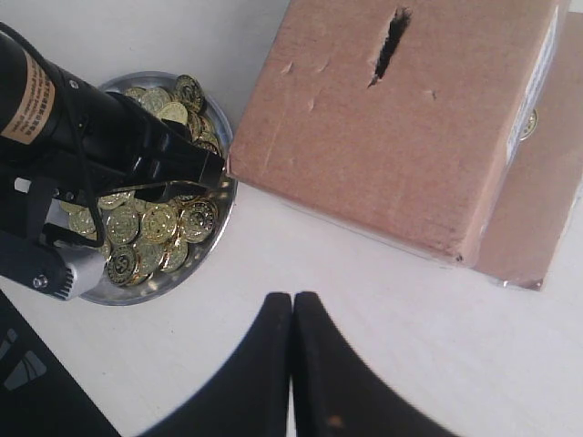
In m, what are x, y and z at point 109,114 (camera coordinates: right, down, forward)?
(-0.098, -0.047, 0.246)

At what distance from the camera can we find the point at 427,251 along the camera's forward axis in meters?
0.216

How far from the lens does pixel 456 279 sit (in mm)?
306

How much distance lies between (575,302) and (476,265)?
0.197 feet

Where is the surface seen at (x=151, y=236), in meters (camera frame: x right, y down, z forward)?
(-0.116, 0.030, 0.379)

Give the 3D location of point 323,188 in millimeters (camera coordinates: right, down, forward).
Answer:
(18, -6, 234)

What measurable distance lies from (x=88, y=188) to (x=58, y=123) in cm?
3.8

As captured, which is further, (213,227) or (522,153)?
(213,227)

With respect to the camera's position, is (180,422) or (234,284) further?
(234,284)

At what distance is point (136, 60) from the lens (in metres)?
0.437

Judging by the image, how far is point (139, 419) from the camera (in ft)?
1.176

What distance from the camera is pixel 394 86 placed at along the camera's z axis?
9.18 inches

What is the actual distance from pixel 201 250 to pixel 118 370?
0.122 metres

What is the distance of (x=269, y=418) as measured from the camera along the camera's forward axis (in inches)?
2.52

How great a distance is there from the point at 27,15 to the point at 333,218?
1.509 ft

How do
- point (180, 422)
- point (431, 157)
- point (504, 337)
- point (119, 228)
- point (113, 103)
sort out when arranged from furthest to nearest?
point (119, 228)
point (504, 337)
point (113, 103)
point (431, 157)
point (180, 422)

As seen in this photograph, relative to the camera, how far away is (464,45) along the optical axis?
227mm

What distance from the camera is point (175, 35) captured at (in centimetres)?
42.9

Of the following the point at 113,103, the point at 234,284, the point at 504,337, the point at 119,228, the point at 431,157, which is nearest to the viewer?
the point at 431,157

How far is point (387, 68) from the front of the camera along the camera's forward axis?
237mm

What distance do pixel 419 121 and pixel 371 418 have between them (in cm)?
18.4

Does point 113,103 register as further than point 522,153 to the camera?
No

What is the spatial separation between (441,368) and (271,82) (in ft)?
0.699
